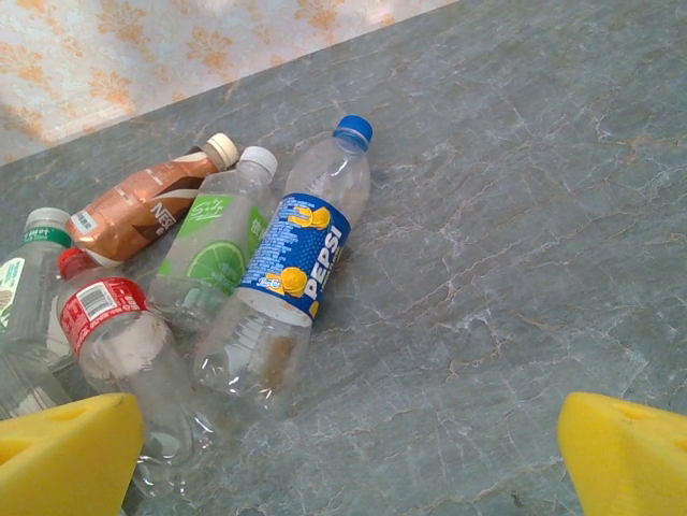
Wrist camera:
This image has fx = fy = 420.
<question>Is the lime-label bottle seen at (215, 253) lost if only the right half of the frame is kept?</question>
<answer>Yes.</answer>
<question>If the brown bottle seen at (145, 204) must end up exactly halfway across the photo, which way does it travel, right or left?</question>
<answer>Right.</answer>
<question>Turned a quarter turn clockwise, would the brown bottle seen at (145, 204) sit above the green-capped bottle seen at (27, 285) in the picture?</question>
<answer>No.</answer>
<question>To decrease the gap between the green-capped bottle seen at (27, 285) and the Pepsi bottle seen at (295, 263) by moving only the green-capped bottle seen at (27, 285), do I sweep it left or right in the image?</question>
<answer>Right.</answer>
<question>Should someone who says the lime-label bottle seen at (215, 253) appears right of the gripper in the wrist camera view be corrected?</question>
<answer>Yes.</answer>
